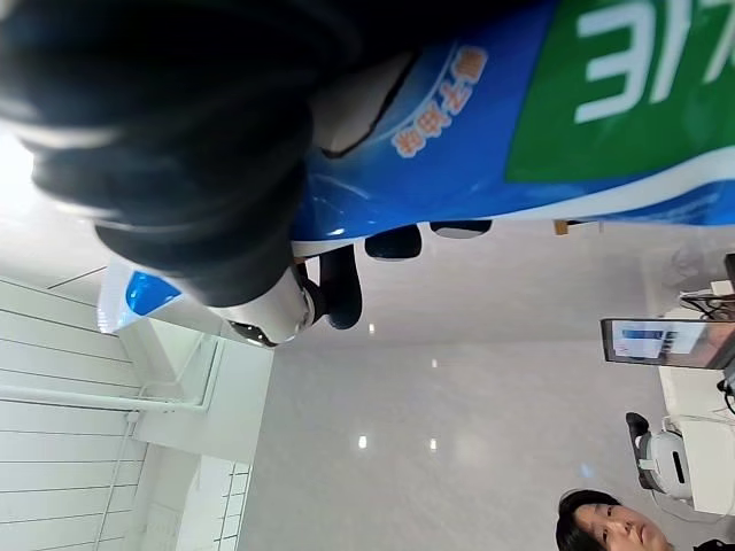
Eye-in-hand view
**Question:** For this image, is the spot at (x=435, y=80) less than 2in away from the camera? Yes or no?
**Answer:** No.

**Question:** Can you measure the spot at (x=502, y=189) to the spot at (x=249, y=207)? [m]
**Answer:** 0.061m.

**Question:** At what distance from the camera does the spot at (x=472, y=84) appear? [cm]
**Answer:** 7.2cm.

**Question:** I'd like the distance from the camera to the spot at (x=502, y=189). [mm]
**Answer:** 88mm.

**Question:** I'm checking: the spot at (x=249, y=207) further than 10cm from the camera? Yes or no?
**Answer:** No.

